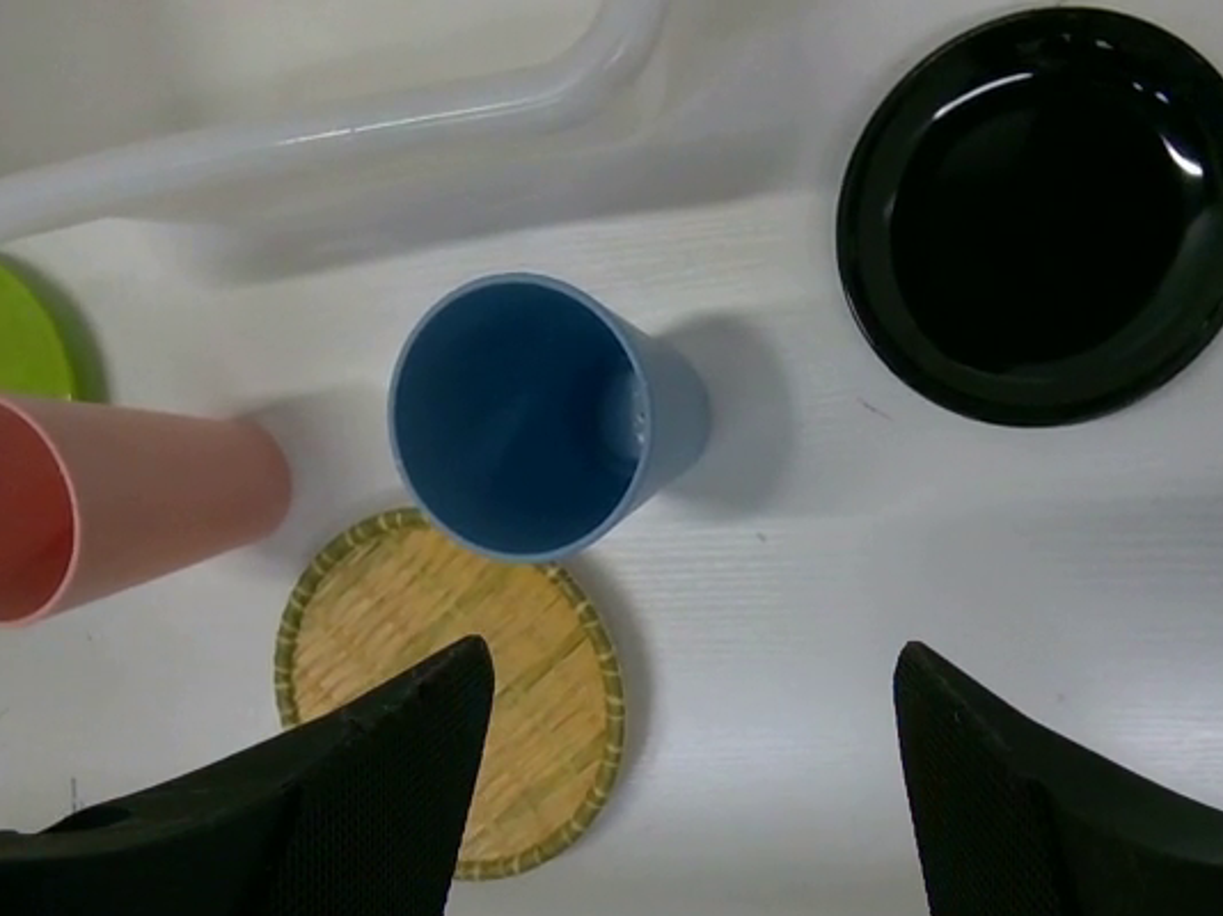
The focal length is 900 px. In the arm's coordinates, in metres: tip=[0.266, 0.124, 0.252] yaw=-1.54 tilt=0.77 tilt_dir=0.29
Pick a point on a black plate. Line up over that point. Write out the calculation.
Black plate: pixel (1050, 211)
Going straight down, the gripper lands at: (857, 516)
Offset right in the picture ≈ 0.072 m
Offset up in the picture ≈ 0.119 m
Picture right, in the arm's axes = (cos(yaw), sin(yaw)) = (cos(-1.54), sin(-1.54)) = (0.031, -1.000)
Picture up, in the arm's axes = (-sin(yaw), cos(yaw)) = (1.000, 0.031)
Move = offset right × picture right + offset up × picture up = 0.072 × (0.031, -1.000) + 0.119 × (1.000, 0.031) = (0.121, -0.068) m
Target = tip + move = (0.266, 0.124) + (0.121, -0.068) = (0.387, 0.056) m
Length of the move = √(0.121² + (-0.068)²) = 0.139 m
Lined up to begin with (within 0.02 m)? 0.139 ≥ 0.02, so no
